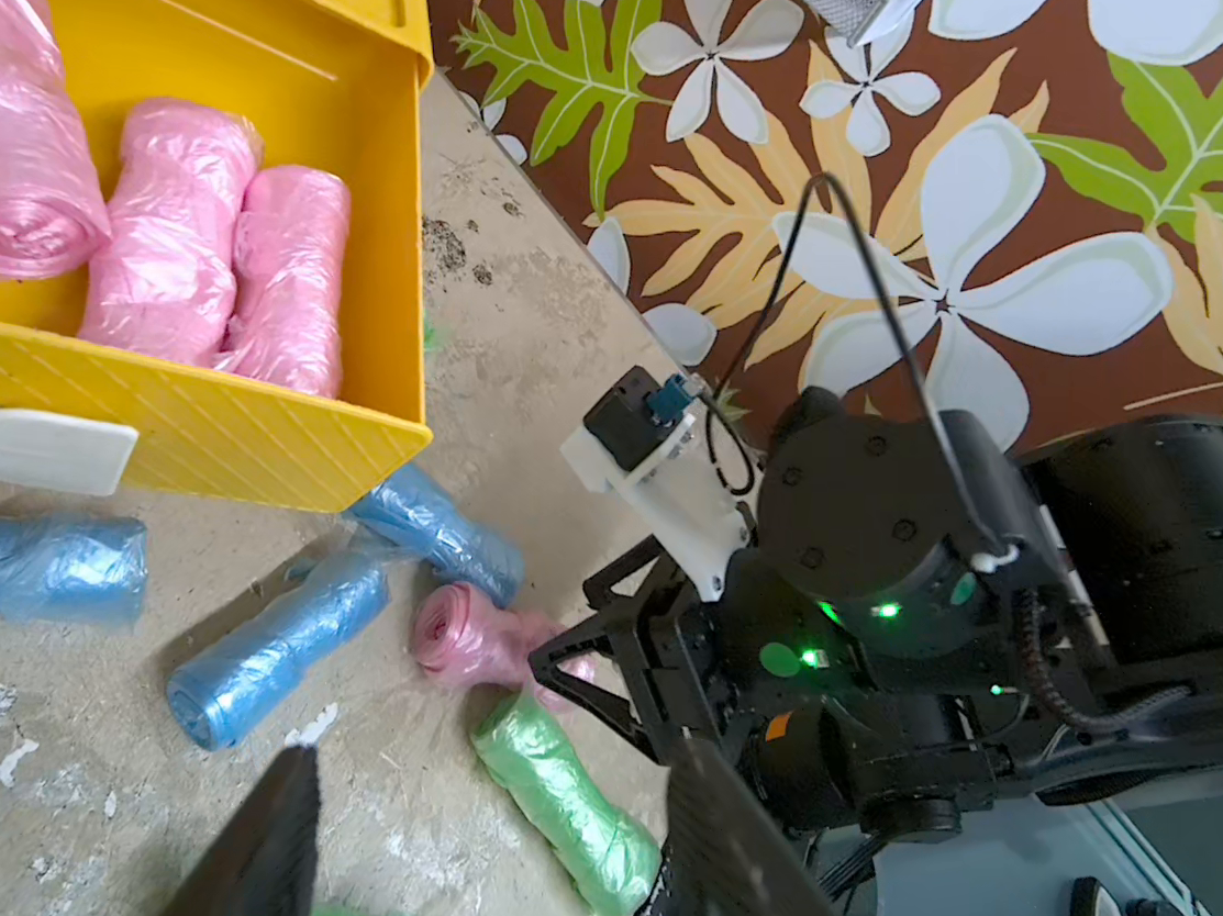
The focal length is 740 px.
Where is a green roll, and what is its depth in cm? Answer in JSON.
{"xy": [603, 842], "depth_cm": 37.5}
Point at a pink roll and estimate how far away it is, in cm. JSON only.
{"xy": [10, 183], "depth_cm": 19.0}
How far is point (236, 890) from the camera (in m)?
0.069
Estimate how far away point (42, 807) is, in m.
0.281
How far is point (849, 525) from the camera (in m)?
0.223
